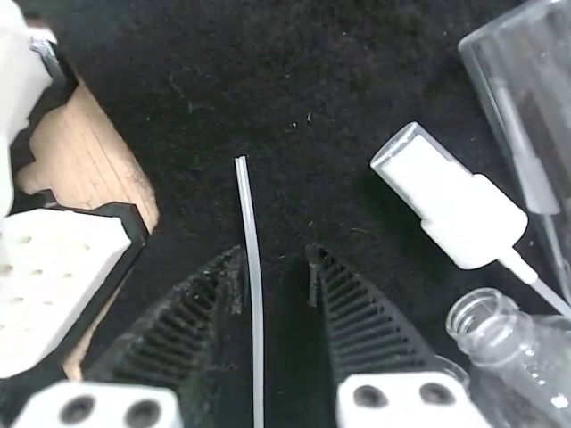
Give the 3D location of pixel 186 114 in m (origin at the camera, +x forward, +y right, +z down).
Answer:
(0.128, -0.030, -0.030)

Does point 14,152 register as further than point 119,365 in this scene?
Yes

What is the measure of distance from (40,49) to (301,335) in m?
0.122

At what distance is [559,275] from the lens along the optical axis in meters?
0.126

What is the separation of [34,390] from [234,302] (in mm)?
84

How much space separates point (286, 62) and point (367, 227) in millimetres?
58

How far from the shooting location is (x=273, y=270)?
5.30 inches

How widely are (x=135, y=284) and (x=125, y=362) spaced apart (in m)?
0.056

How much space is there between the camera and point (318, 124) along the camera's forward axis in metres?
0.127

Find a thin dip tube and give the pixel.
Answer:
[246, 215]

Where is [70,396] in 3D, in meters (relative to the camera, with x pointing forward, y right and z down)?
(0.074, -0.038, 0.034)

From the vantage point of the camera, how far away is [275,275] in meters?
0.135

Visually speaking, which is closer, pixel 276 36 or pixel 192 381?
pixel 192 381

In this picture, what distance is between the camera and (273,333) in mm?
138

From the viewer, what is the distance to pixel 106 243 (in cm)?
12.3

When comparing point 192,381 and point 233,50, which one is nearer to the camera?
point 192,381

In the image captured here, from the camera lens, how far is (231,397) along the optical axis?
5.59 inches

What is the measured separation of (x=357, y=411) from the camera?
7.3 cm
